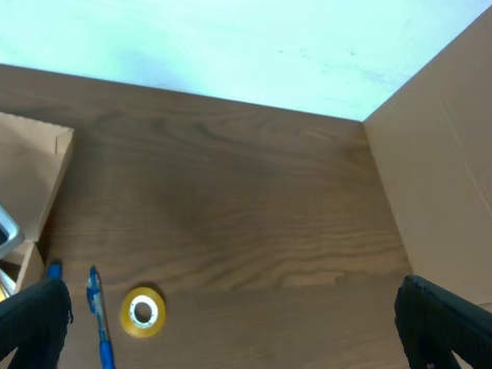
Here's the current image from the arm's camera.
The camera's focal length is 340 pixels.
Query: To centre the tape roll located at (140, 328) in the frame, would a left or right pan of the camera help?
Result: left
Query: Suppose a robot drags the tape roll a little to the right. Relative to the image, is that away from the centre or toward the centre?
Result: toward the centre
